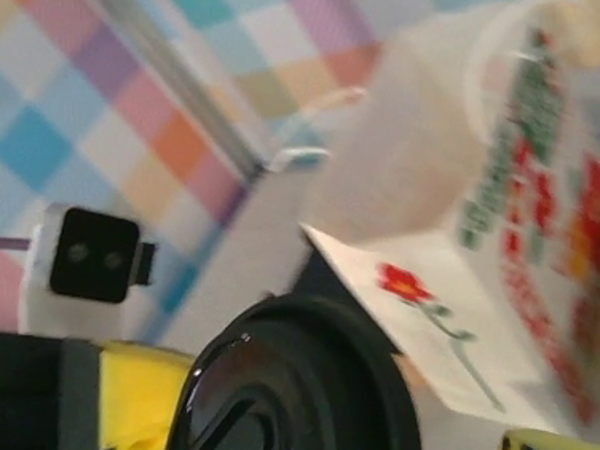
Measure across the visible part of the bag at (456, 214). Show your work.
Real span ~ 31.7 cm
Edge pixels: (441, 398), (473, 8)
Span in the image = sqrt((473 - 441)**2 + (398 - 8)**2) = 391 px
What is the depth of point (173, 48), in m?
0.951
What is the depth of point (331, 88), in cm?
85.0
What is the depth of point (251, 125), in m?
1.010
